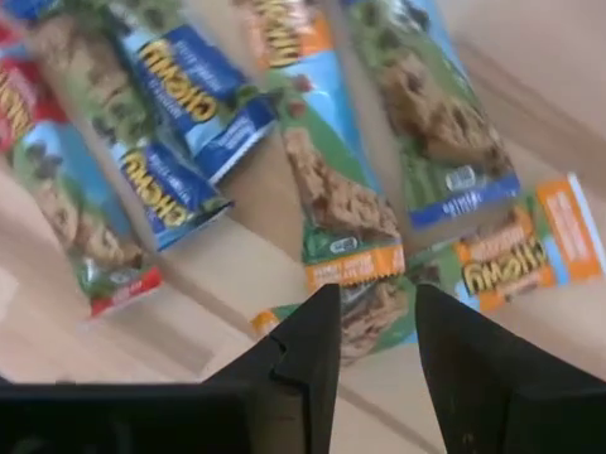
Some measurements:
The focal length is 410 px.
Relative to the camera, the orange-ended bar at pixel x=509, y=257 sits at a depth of 14.8 centimeters.
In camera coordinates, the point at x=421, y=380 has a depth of 17.8 centimeters.
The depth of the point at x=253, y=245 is 18.4 centimeters.
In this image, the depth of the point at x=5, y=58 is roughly 17.9 centimeters.
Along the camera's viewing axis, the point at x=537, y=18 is 14.4 centimeters out.
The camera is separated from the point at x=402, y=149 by 15.2 centimeters.
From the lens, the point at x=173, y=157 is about 16.8 centimeters away.
